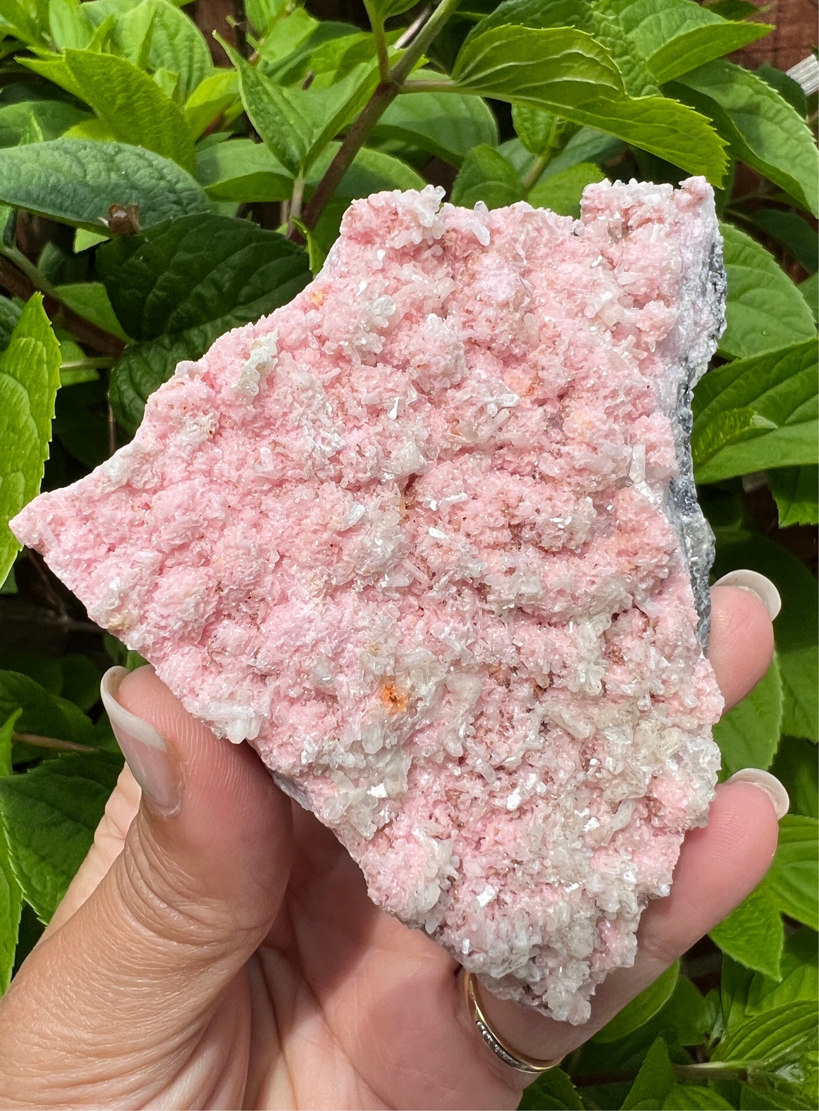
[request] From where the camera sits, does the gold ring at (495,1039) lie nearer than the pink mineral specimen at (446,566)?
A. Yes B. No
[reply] B
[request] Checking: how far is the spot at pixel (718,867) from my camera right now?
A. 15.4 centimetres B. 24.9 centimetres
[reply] A
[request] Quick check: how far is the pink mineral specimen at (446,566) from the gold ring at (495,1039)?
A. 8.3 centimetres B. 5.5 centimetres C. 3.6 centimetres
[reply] A
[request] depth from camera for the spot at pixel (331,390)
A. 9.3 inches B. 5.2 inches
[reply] B
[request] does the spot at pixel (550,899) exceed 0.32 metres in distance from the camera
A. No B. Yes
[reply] A
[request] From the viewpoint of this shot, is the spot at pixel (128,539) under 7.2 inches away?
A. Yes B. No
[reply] A
